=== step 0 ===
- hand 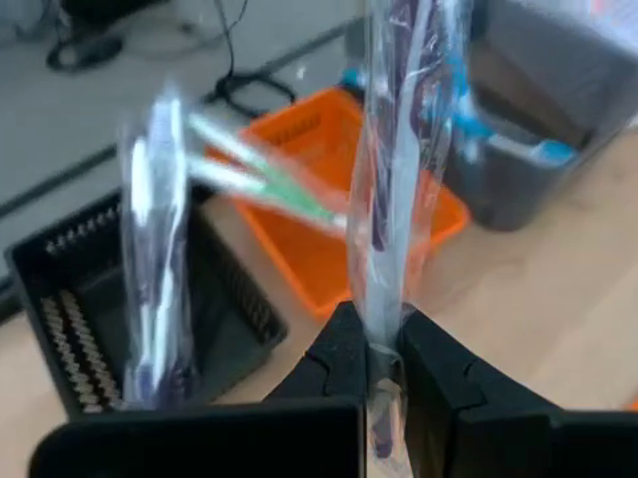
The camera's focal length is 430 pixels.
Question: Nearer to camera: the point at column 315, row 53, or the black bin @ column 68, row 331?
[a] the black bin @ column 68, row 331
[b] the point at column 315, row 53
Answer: [a]

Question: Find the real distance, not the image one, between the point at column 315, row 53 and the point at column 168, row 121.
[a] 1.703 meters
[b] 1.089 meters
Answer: [a]

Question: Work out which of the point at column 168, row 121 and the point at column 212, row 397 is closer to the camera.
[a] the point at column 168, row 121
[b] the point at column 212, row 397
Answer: [b]

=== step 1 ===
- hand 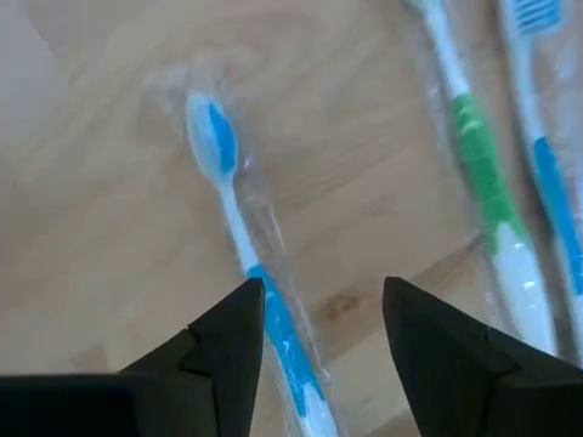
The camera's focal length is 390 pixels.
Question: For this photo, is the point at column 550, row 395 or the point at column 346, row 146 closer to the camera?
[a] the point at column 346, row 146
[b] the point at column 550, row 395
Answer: [b]

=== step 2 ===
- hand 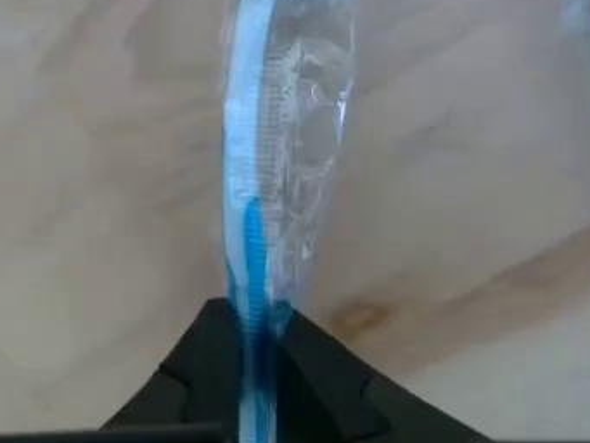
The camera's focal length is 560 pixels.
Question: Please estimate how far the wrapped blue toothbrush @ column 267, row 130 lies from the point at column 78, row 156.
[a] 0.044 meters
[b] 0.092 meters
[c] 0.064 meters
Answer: [a]

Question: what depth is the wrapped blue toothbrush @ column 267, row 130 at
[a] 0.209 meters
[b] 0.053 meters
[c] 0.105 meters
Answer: [c]

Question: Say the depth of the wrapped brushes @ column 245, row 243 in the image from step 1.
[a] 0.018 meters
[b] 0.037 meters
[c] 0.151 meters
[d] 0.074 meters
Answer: [c]

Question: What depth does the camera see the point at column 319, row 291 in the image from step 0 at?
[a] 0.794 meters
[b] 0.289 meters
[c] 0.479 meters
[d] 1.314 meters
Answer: [b]

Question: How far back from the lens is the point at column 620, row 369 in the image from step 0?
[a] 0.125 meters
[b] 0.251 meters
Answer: [b]

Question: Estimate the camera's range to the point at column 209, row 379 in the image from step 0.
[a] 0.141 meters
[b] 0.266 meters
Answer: [b]

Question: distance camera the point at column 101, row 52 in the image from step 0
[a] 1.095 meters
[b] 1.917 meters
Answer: [b]

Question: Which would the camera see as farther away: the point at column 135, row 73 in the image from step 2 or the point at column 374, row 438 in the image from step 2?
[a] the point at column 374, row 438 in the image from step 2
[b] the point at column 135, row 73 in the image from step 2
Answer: [b]

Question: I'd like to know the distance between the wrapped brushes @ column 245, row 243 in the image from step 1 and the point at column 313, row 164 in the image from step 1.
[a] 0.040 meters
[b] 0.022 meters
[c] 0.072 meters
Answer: [a]

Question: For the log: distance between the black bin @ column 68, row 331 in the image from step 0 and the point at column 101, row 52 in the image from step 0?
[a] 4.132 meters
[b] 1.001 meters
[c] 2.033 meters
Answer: [c]

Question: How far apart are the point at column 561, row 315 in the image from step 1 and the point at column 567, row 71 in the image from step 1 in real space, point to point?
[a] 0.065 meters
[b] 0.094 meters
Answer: [b]

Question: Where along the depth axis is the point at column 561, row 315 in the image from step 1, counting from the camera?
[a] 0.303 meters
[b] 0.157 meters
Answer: [b]

